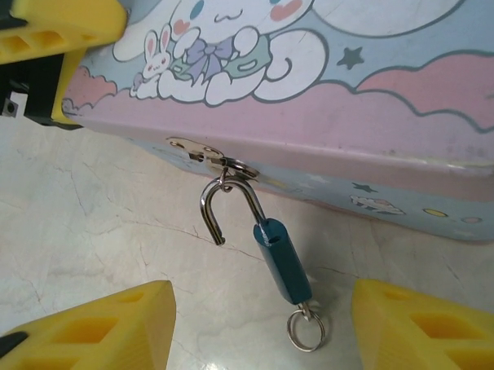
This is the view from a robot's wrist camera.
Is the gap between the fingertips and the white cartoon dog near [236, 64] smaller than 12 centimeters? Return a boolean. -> true
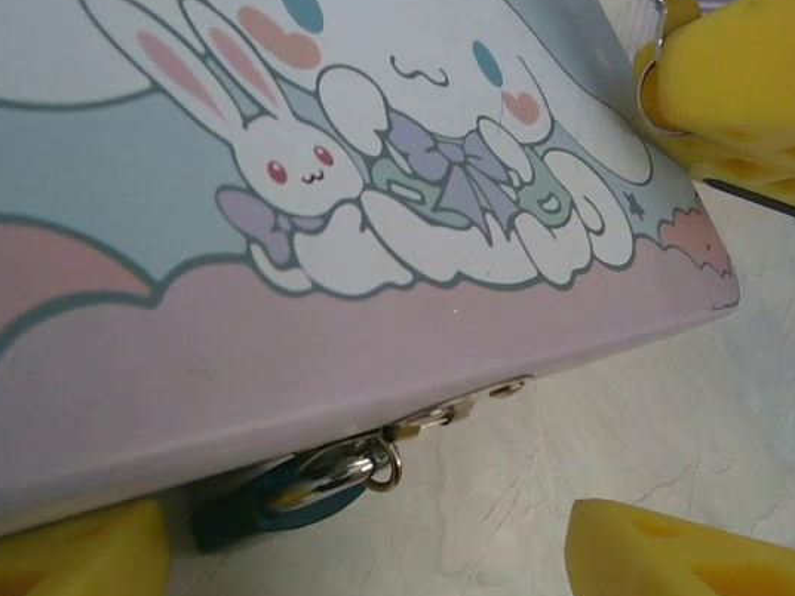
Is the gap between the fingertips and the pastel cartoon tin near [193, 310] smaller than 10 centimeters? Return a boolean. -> true
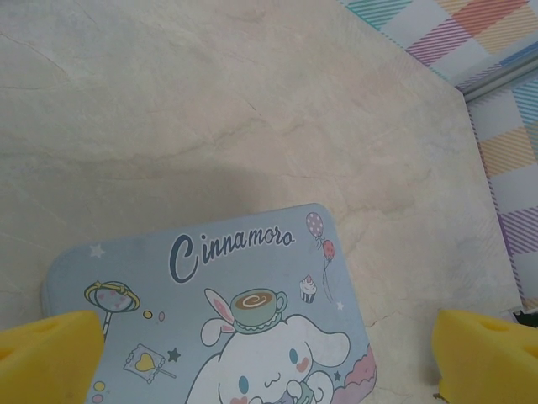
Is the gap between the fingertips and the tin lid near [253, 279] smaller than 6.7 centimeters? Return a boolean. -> false
